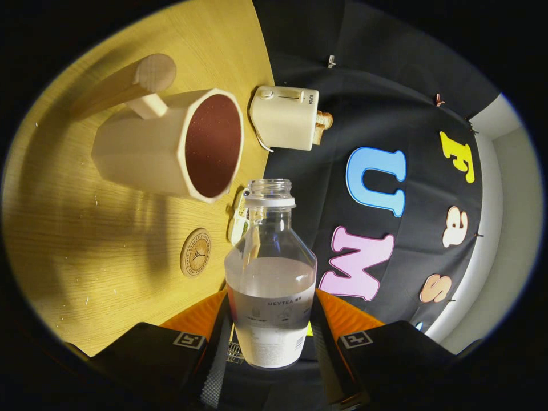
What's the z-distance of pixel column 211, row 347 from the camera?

approximately 6.0 centimeters

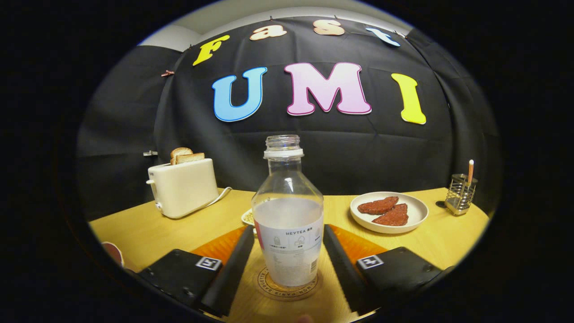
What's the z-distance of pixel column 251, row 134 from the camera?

approximately 60.7 centimeters

